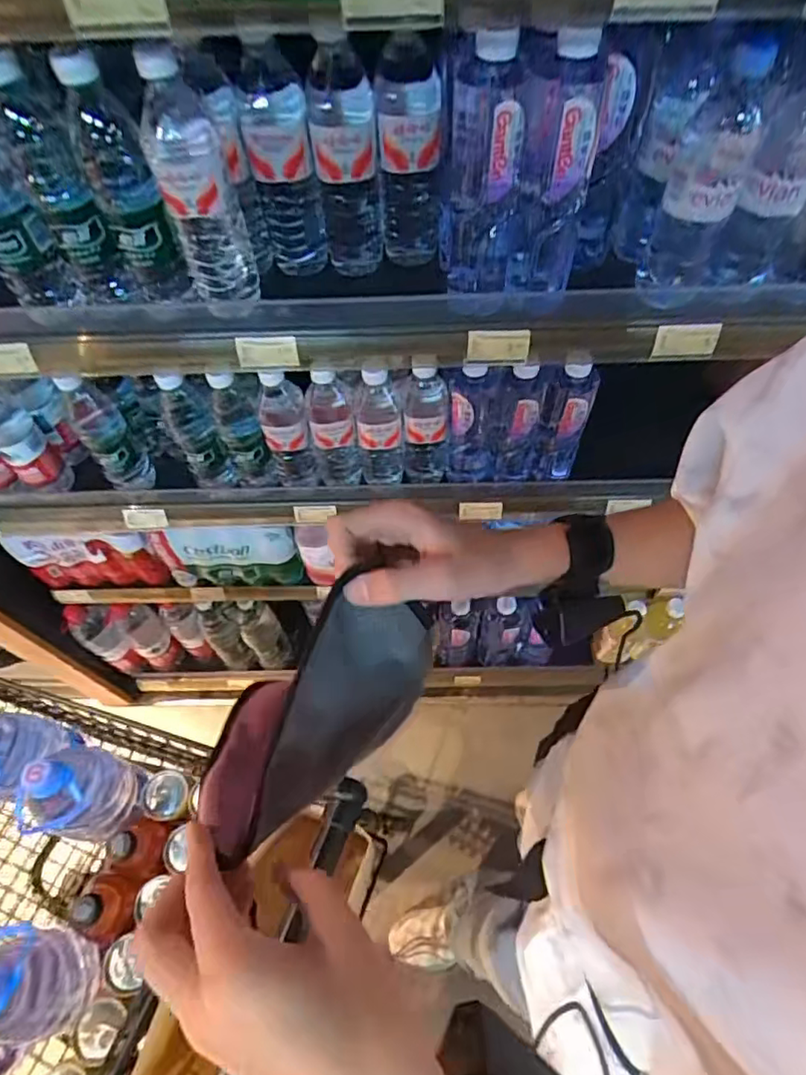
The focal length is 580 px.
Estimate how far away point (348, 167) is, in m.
0.56
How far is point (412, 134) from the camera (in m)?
0.56
